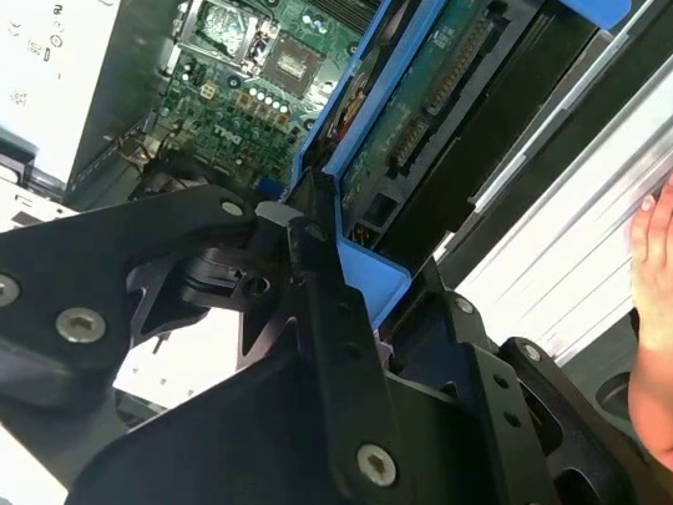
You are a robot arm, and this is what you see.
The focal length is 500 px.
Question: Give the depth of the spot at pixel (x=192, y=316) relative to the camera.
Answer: The camera is 0.105 meters from the spot at pixel (x=192, y=316).

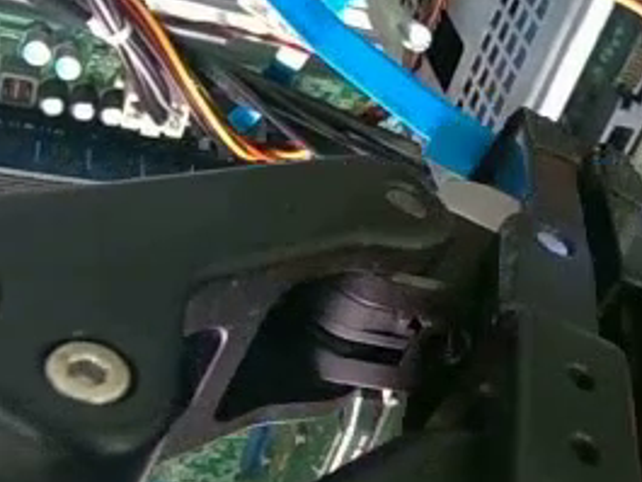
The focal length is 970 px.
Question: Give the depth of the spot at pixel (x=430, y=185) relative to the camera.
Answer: The camera is 0.118 meters from the spot at pixel (x=430, y=185).

